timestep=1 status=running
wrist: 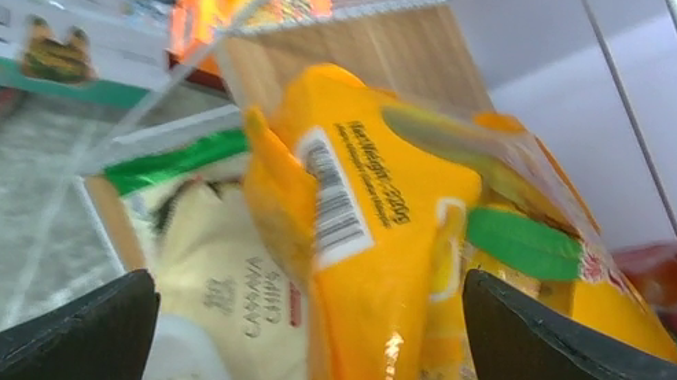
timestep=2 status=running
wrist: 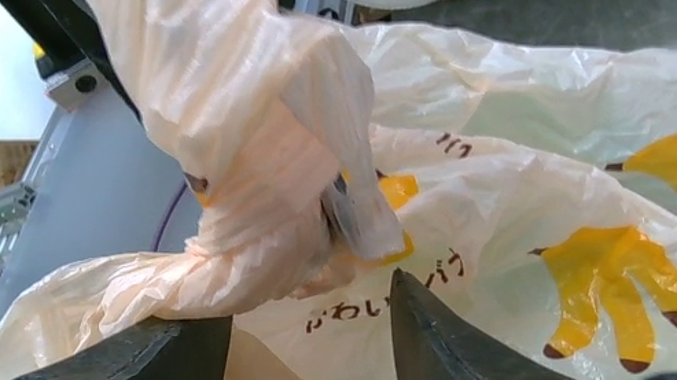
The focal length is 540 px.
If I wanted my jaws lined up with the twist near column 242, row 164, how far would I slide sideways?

0.01m left

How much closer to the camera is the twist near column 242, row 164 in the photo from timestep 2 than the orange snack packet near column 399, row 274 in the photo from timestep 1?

0.06m

